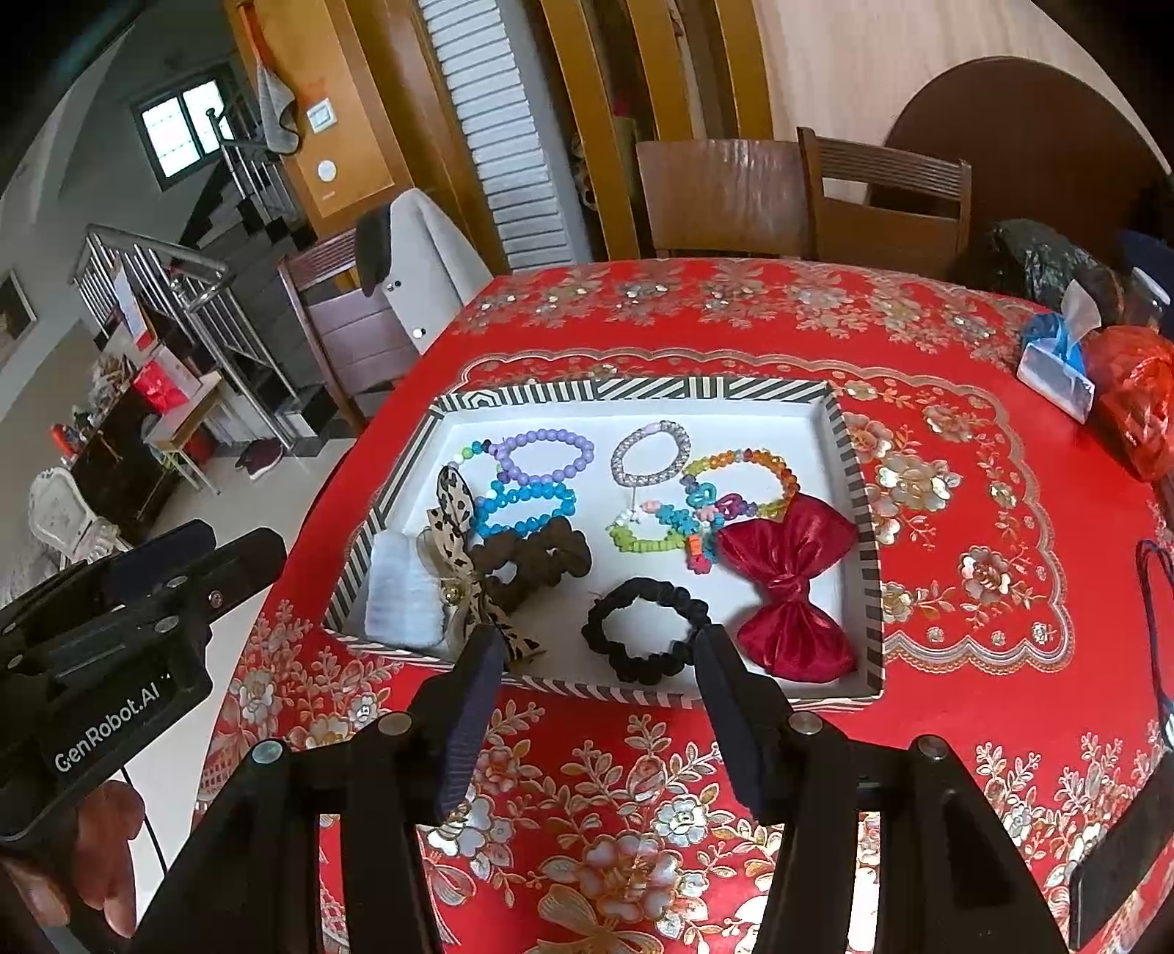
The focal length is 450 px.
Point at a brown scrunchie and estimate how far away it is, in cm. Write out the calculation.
Position in the image: (552, 551)
Opposite edges: (482, 584), (581, 532)
Size in pixels = sqrt((581 - 482)**2 + (584 - 532)**2) = 112 px
Physical size ~ 7.0 cm
Distance from the camera = focal length * physical size / size in pixels = 450 * 7.0 / 112 = 28.1 cm
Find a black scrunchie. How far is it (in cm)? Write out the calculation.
Position in the image: (646, 671)
Opposite edges: (609, 665), (687, 591)
Size in pixels = sqrt((687 - 609)**2 + (665 - 591)**2) = 108 px
Physical size ~ 5.9 cm
Distance from the camera = focal length * physical size / size in pixels = 450 * 5.9 / 108 = 24.6 cm
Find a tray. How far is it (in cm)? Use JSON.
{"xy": [792, 419], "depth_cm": 32.0}
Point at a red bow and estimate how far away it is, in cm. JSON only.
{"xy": [789, 637], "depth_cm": 21.2}
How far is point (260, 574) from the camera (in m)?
0.117
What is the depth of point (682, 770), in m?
0.202
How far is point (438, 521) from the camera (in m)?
0.289
